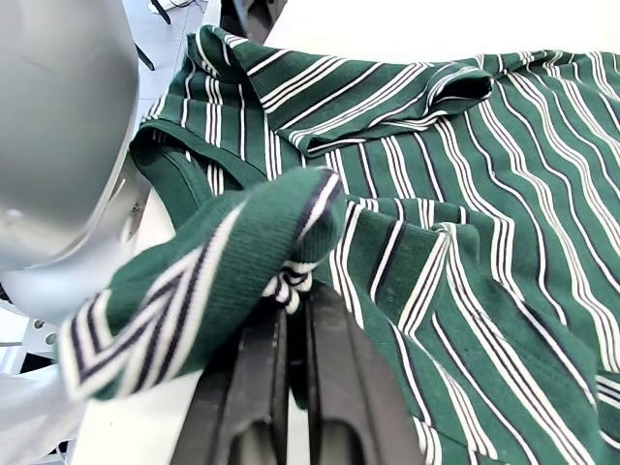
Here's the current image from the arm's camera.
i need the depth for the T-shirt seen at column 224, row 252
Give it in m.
about 0.063 metres
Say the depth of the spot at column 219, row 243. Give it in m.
about 0.063 metres
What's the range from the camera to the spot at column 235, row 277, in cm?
about 6.3 centimetres
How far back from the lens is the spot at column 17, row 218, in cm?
about 9.8 centimetres
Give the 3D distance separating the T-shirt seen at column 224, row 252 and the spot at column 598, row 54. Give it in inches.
about 14.4 inches
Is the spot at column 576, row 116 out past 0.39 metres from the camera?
nope
